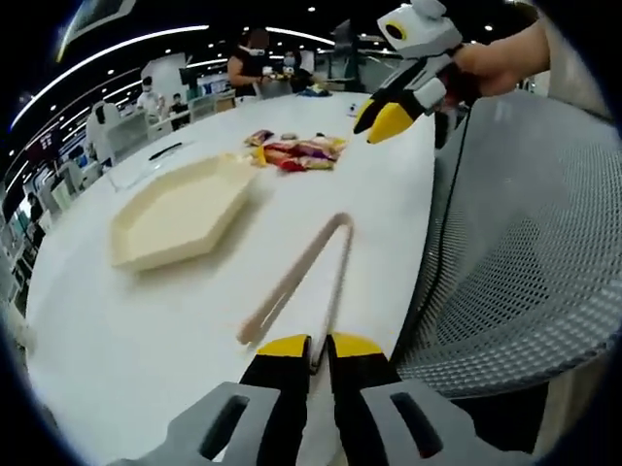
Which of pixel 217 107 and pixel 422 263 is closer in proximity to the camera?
pixel 422 263

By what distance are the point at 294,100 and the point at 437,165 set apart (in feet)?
3.386

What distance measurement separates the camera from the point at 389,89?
18.3cm

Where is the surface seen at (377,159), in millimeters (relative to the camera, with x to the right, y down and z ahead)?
(104, -131, 314)

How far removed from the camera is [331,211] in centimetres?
21.4

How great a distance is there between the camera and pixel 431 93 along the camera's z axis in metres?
0.130

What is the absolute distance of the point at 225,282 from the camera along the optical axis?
0.153 metres

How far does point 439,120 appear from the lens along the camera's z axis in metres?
2.339

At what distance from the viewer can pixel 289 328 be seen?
0.412ft

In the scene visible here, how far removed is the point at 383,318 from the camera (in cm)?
12.8

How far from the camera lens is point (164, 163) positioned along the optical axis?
39.6cm

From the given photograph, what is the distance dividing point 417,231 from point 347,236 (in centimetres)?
7.3

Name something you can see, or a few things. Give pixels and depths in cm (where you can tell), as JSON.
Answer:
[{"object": "cream hexagonal container", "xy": [180, 215], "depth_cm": 21.6}, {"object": "grey mesh chair", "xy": [525, 252]}]

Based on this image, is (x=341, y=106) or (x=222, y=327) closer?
(x=222, y=327)

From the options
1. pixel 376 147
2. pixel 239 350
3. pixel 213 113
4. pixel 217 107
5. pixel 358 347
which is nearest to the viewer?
pixel 358 347

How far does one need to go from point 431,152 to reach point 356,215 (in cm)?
29.8

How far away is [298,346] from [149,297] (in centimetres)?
14.9

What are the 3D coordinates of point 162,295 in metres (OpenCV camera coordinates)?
(-0.134, 0.050, 0.140)
